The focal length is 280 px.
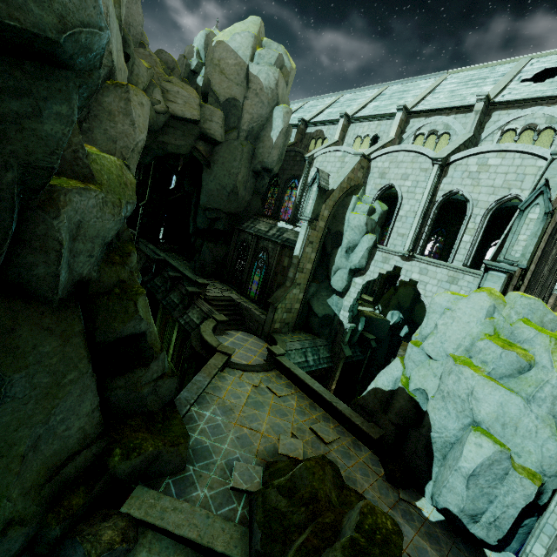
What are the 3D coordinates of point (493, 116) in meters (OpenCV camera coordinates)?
(14.83, -11.22, 19.25)

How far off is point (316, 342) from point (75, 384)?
1736 centimetres

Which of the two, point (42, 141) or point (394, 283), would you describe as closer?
point (42, 141)

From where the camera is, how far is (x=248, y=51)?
24156 millimetres

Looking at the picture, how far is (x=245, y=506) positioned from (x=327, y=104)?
3770cm

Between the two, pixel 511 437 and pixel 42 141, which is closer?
pixel 42 141

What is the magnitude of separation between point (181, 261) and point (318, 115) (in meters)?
23.4

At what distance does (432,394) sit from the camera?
11586mm

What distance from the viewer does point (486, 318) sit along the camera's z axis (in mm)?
11148

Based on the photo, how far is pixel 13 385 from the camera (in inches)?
241

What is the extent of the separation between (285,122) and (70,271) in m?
22.3

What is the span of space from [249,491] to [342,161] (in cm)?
2336

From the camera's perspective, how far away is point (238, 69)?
950 inches

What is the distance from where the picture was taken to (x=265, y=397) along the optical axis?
1436cm

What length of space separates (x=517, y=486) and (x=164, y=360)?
39.1 ft

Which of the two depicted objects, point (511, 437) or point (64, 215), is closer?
point (64, 215)

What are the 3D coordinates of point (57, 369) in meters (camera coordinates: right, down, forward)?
(-5.49, 2.26, 6.93)

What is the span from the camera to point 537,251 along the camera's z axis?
14.6 meters

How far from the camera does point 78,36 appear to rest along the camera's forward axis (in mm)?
4539

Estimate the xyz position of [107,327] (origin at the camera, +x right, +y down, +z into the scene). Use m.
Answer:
(-5.11, 1.47, 8.33)

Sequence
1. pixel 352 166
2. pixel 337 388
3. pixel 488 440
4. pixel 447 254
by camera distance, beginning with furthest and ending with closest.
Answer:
pixel 447 254, pixel 337 388, pixel 352 166, pixel 488 440

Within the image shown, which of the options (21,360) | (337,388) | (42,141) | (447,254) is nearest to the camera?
(42,141)

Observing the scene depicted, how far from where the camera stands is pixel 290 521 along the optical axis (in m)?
7.05
